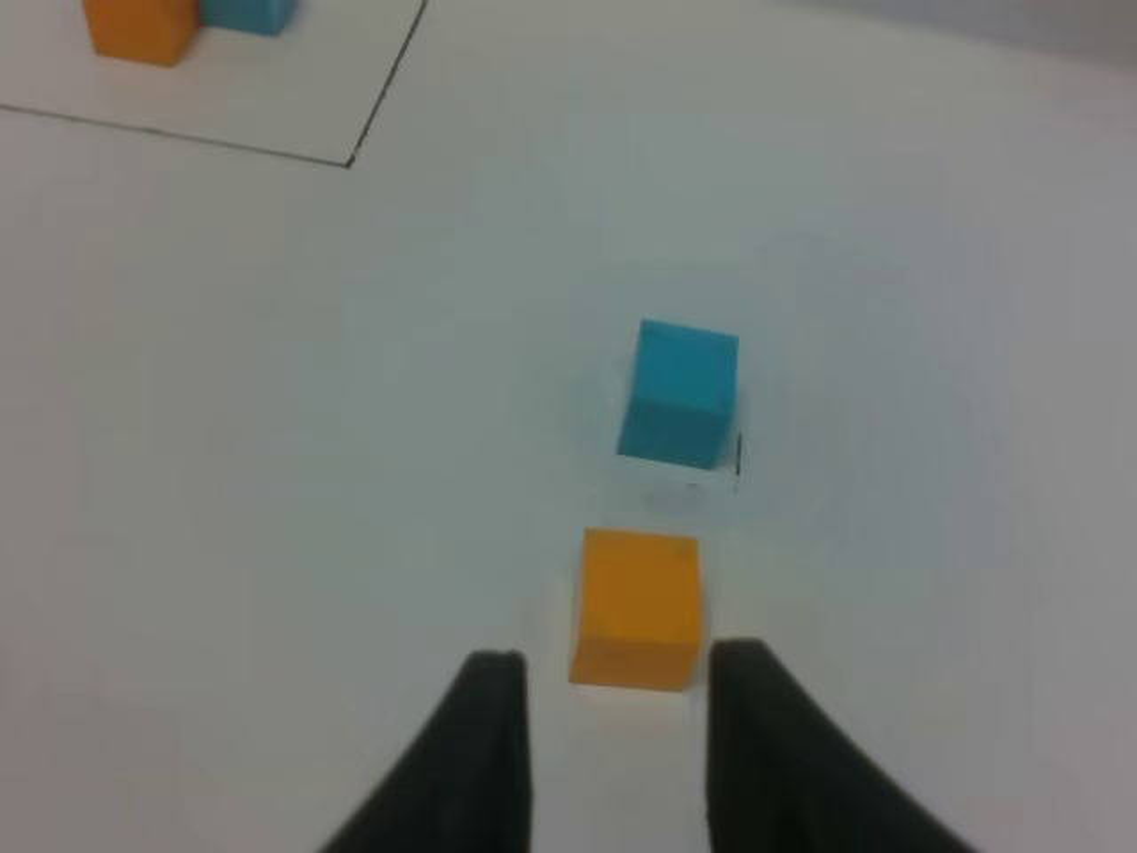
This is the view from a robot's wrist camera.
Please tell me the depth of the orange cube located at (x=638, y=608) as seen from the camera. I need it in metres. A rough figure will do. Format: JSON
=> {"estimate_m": 0.35}
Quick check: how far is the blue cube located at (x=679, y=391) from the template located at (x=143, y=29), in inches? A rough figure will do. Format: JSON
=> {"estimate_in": 13}
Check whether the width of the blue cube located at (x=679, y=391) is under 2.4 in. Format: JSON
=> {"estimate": true}
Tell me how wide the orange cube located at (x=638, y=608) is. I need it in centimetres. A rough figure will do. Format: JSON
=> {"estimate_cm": 4}
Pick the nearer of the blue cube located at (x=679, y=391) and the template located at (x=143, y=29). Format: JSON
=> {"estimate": "blue cube"}
